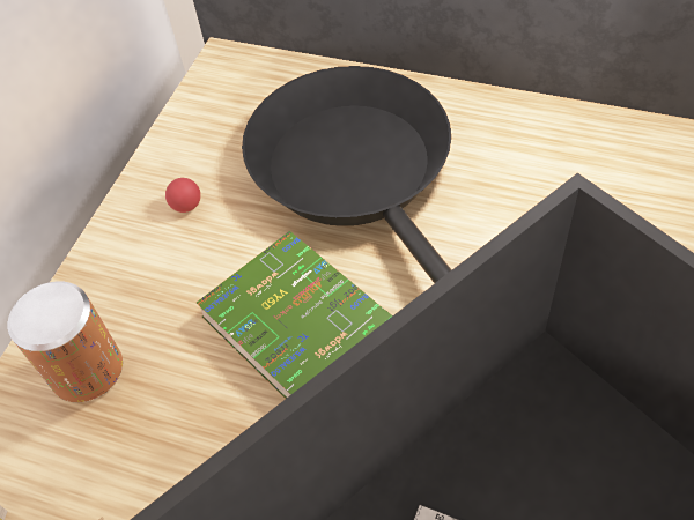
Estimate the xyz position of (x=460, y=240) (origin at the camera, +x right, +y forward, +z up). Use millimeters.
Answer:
(124, 885, 21)

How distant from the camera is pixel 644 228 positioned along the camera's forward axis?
605 millimetres

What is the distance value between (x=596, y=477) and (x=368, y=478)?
0.202 m

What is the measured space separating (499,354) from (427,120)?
0.333 metres

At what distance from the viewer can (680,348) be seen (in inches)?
25.51

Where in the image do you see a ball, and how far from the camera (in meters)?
(183,194), 0.907 meters

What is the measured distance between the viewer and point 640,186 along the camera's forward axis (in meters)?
0.911

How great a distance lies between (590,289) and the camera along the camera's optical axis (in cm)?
70.2

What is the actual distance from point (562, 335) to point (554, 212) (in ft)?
0.648

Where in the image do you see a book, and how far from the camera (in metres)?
(290, 313), 0.812 metres

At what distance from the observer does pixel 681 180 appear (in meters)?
0.912

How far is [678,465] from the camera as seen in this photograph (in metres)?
0.718

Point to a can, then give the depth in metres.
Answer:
[66,341], 0.719 metres

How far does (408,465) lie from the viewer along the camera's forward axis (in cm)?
73.7

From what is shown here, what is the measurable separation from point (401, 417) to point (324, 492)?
0.291ft

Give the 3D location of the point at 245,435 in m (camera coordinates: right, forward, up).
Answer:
(-0.066, 0.531, -0.114)

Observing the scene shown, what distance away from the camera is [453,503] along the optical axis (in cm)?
71.3

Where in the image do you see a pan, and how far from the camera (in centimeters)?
[351,150], 97.1 centimeters
